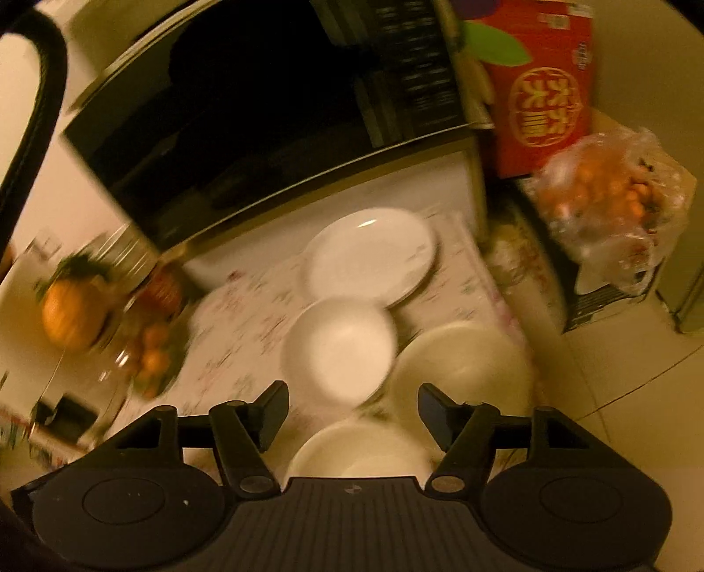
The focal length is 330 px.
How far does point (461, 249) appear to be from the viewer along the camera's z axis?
371 millimetres

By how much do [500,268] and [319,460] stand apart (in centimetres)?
55.4

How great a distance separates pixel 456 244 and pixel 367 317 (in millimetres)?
156

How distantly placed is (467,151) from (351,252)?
0.22 m

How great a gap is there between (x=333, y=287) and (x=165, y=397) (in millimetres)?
281

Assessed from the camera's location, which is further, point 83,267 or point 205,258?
point 205,258

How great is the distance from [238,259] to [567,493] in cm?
50.5

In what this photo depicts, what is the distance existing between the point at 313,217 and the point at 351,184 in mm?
73

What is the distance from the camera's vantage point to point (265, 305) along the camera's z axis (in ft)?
1.42

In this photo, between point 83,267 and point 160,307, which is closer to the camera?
point 83,267

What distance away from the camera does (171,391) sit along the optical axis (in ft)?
1.29

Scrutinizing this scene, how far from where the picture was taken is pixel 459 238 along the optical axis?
1.255ft

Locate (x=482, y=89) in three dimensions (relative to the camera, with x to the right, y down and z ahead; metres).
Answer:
(0.163, -0.281, 0.325)

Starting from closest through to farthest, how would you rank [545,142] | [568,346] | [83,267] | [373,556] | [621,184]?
[373,556], [83,267], [621,184], [545,142], [568,346]

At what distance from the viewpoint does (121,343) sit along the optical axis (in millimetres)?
362

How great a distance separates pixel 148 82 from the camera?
22.0cm

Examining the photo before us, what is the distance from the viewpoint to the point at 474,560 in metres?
0.04

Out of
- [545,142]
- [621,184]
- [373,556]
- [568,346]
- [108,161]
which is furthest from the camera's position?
[568,346]

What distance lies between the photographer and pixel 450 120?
0.31 metres

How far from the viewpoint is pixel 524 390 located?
8.46 inches

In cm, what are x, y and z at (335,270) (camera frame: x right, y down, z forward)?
(-2.5, -5.1, 42.7)

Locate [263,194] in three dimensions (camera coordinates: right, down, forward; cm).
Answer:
(-10.8, -13.7, 36.0)

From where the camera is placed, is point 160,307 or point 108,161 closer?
point 108,161
